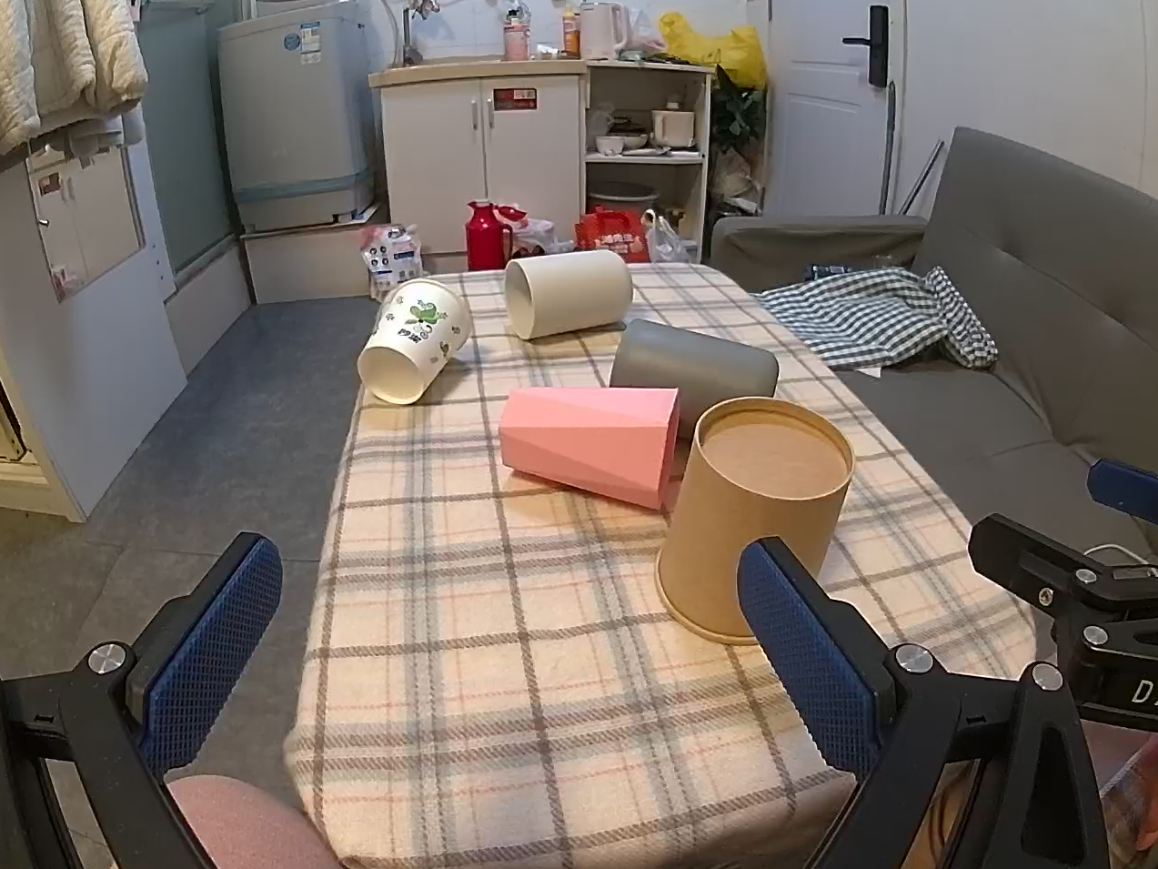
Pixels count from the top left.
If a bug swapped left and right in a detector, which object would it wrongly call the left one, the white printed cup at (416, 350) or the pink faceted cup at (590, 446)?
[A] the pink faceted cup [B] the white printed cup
A

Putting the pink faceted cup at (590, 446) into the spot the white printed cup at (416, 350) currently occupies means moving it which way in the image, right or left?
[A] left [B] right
A

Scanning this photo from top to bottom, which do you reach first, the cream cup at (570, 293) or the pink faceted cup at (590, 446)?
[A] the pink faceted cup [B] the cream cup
B

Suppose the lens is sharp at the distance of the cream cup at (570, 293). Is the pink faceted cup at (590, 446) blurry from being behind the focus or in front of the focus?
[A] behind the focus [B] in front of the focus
B

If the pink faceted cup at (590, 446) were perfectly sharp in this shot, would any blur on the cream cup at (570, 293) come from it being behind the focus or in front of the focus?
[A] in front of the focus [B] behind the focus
B

